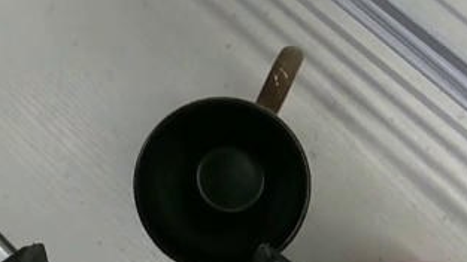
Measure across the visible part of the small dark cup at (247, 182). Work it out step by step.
Physical size ≈ 6.4 cm
Endpoints: (200, 100), (283, 246)
Apparent size = sqrt((283 - 200)^2 + (246 - 100)^2) = 168 px
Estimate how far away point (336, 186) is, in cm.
29.3
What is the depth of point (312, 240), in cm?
29.6
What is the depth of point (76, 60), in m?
0.316
